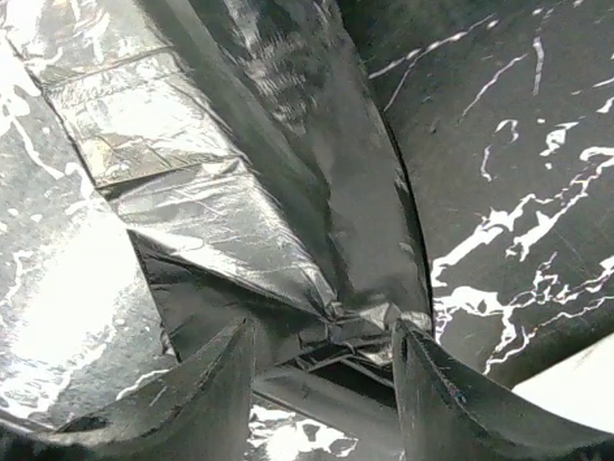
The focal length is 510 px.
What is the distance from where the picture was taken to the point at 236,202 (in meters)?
0.15

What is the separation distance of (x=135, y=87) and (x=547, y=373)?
197 mm

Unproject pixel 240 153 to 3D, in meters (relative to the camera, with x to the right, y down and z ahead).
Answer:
(-0.019, -0.021, 0.146)

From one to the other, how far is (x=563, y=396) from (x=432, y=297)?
0.229ft

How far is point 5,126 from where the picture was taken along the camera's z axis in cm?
17.6

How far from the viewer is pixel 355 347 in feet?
0.57

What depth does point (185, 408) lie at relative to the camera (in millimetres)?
83

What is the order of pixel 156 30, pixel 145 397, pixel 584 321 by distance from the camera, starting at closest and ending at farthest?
pixel 145 397 < pixel 156 30 < pixel 584 321

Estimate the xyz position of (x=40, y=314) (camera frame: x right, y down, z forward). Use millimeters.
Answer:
(-117, 37, 226)

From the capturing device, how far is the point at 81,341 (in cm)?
23.5

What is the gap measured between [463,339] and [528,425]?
163 millimetres

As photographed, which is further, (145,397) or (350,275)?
(350,275)

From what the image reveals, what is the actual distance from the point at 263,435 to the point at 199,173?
17.8 centimetres

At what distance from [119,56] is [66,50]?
0.01m

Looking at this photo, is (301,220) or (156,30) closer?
(156,30)

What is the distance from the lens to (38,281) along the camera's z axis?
21.5cm

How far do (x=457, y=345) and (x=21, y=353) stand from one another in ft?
0.67

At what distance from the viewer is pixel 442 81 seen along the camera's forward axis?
161 millimetres

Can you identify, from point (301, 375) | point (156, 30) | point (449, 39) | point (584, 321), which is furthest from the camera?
point (584, 321)

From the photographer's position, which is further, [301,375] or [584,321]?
[584,321]

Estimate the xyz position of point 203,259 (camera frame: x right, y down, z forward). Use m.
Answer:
(-0.033, 0.010, 0.166)

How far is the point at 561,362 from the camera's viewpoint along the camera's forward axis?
0.23m

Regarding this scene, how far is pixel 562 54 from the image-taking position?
0.15m
